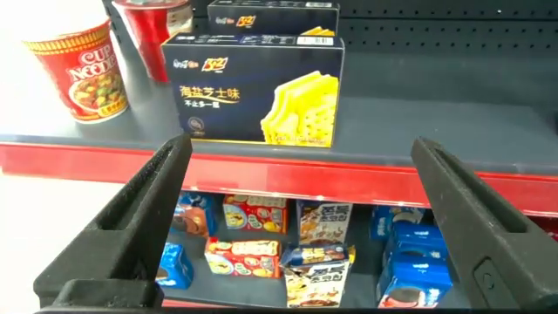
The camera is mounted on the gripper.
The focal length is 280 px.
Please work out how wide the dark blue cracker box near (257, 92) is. 11 centimetres.
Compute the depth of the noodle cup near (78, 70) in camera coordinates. 32 centimetres.
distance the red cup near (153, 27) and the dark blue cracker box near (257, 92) 22 centimetres.
